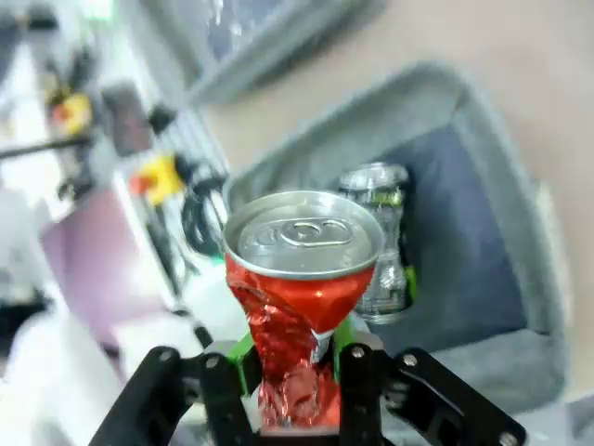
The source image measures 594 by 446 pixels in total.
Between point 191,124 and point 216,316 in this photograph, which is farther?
point 191,124

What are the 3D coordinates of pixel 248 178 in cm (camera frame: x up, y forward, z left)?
(4.3, 28.5, 4.2)

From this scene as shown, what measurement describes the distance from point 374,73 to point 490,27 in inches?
4.53

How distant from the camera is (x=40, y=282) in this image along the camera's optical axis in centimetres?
84.6

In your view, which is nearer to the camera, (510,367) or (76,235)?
(510,367)

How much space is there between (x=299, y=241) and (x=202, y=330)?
1.323 ft

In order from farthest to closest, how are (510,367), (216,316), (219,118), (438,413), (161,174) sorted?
(161,174), (216,316), (219,118), (510,367), (438,413)

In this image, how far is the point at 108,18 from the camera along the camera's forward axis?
587 mm

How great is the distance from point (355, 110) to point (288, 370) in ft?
0.646

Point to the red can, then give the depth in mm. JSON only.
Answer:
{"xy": [302, 269], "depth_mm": 102}

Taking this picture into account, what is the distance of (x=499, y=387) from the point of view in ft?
0.804

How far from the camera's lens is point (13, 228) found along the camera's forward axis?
2.617 feet

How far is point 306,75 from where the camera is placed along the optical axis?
304mm

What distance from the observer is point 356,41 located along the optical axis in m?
0.272

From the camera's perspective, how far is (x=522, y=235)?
9.40 inches

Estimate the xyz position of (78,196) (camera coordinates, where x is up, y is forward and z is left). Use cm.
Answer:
(8.0, 71.4, 54.3)

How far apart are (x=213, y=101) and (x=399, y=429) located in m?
0.347

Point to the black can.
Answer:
(391, 251)

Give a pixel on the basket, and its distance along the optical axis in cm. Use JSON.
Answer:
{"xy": [506, 218], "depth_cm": 24.4}

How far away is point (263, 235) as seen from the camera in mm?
116
